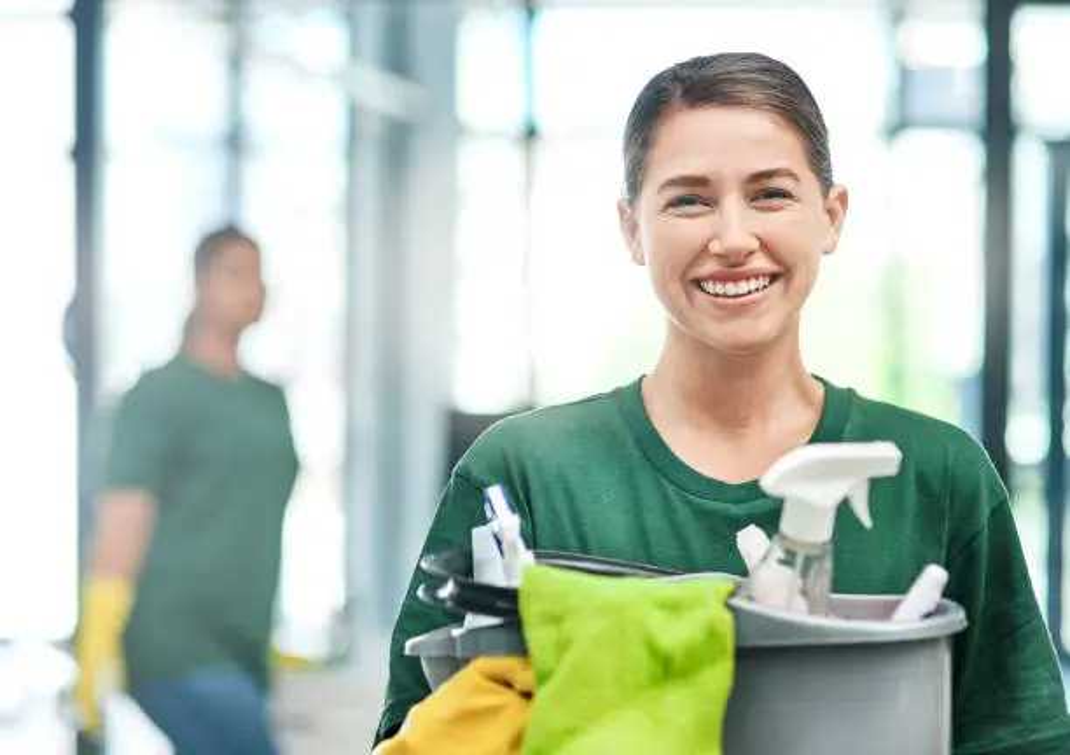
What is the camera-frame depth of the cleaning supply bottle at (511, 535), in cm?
201.2
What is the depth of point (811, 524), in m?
1.948
